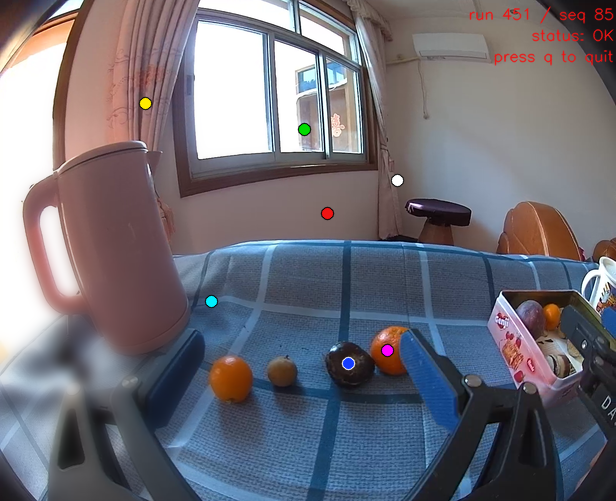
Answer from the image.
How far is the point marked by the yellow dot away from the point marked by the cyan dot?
805 mm
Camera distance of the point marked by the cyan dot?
297 mm
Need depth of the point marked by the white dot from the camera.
2277 mm
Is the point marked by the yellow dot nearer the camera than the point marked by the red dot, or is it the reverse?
the point marked by the yellow dot
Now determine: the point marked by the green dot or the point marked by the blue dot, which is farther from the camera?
the point marked by the green dot
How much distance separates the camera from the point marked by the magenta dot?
181 mm
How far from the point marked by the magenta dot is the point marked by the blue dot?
35 mm
